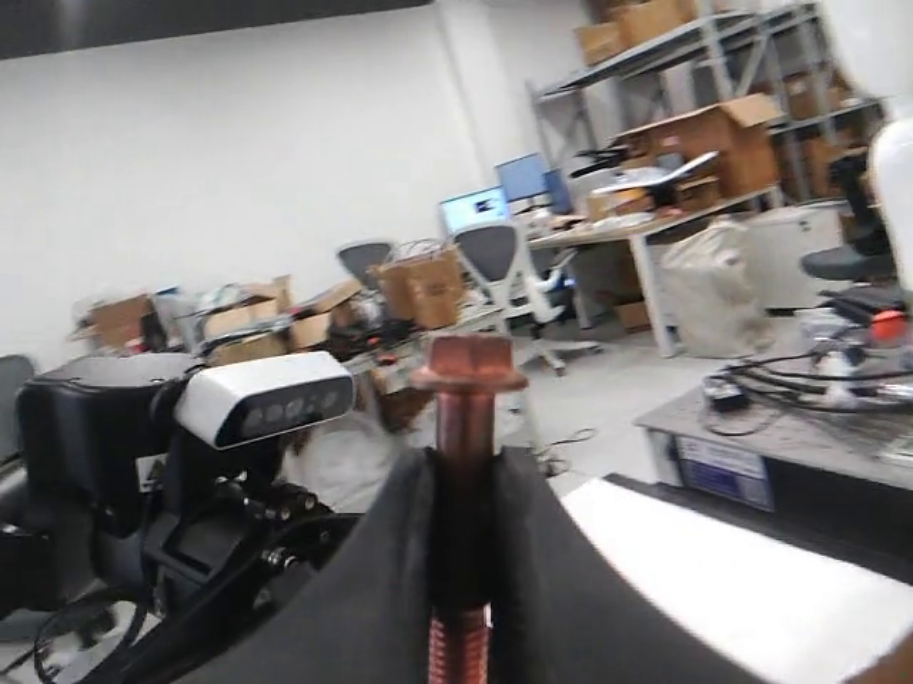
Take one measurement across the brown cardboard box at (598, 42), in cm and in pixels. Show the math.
Physical span: about 24.8 cm
Edge pixels: (580, 48), (621, 36)
Span in the image = sqrt((621 - 580)^2 + (48 - 36)^2) = 43 px
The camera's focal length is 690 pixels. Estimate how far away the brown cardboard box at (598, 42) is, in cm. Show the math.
Depth = focal length * physical span / span in the image = 690 * 24.8 / 43 = 398.0 cm
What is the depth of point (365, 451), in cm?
258.9
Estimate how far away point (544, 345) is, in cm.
380.9
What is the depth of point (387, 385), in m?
2.802
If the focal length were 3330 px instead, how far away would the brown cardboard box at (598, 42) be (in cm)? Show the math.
Depth = focal length * physical span / span in the image = 3330 * 24.8 / 43 = 1920.6 cm
